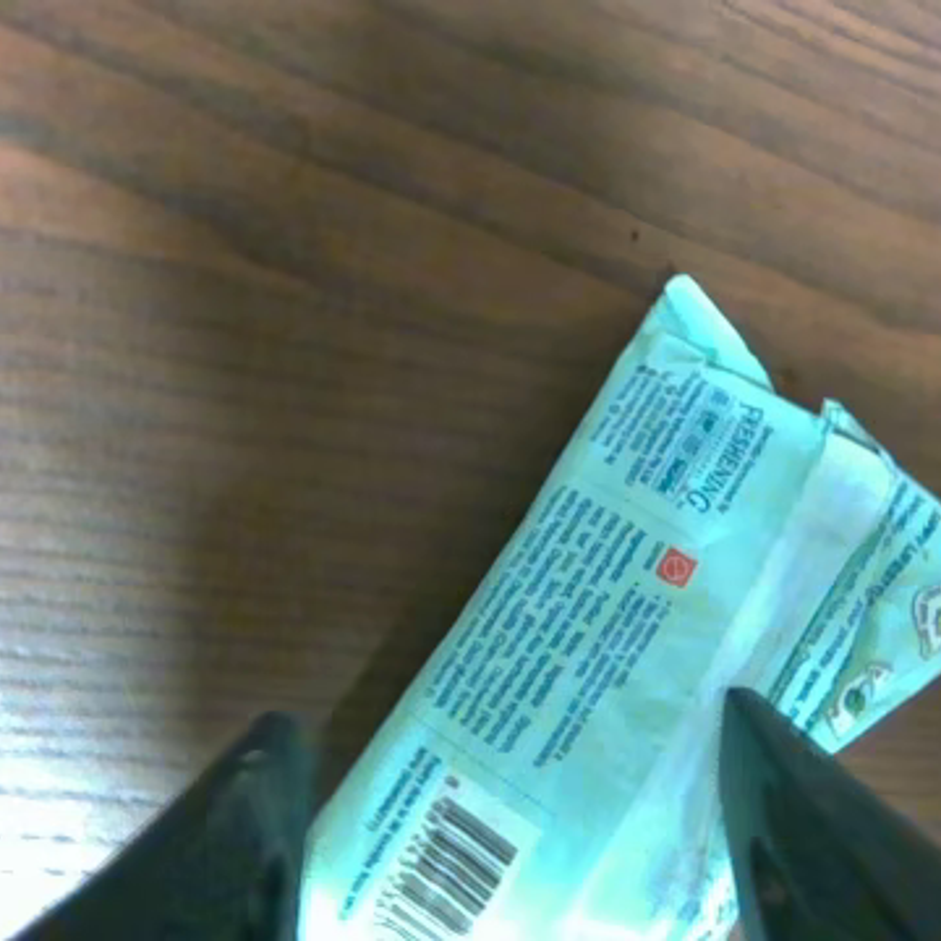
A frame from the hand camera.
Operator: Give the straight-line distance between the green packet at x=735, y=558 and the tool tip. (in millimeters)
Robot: That's about 55 mm.
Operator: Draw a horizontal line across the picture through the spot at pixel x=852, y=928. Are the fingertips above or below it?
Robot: The fingertips appear above the spot at pixel x=852, y=928 in the picture.
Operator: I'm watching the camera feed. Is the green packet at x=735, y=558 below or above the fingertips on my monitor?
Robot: The green packet at x=735, y=558 appears above the fingertips in the picture.
